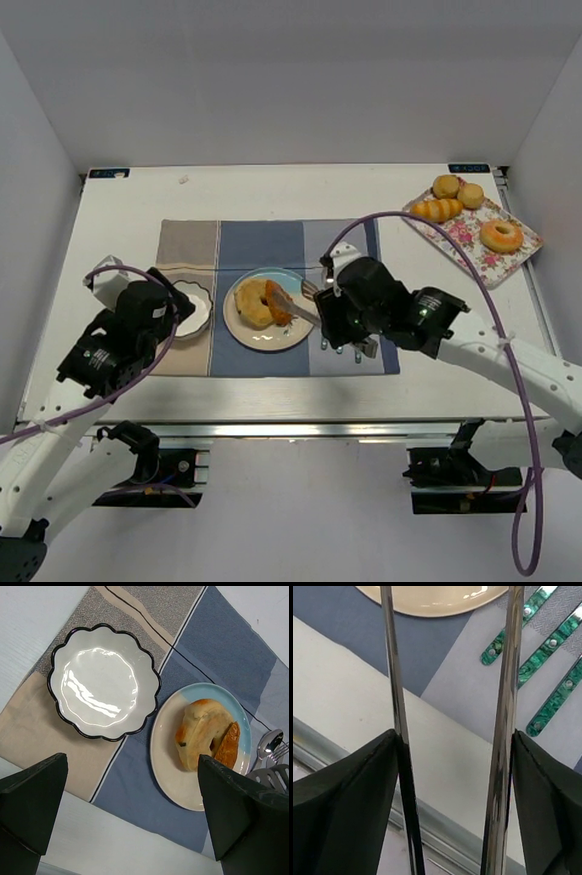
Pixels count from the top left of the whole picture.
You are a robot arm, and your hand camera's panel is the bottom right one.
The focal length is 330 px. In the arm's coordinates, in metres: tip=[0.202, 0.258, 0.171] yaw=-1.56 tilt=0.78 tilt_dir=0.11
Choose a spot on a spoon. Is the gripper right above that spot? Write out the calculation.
Spoon: at (536, 604)
Where the gripper would land: (480, 700)
Offset right in the image ≈ 0.049 m
Offset up in the image ≈ 0.083 m
Image right, in the arm's axes = (cos(yaw), sin(yaw)) = (cos(-1.56), sin(-1.56)) = (0.011, -1.000)
Image up, in the arm's axes = (-sin(yaw), cos(yaw)) = (1.000, 0.011)
Move = offset right * image right + offset up * image up = 0.049 * (0.011, -1.000) + 0.083 * (1.000, 0.011) = (0.084, -0.048) m
Goal = tip + move = (0.202, 0.258) + (0.084, -0.048) = (0.286, 0.210) m
Length of the move = sqrt(0.084^2 + (-0.048)^2) = 0.097 m
Lined up (within 0.02 m)? 0.097 >= 0.02, so no
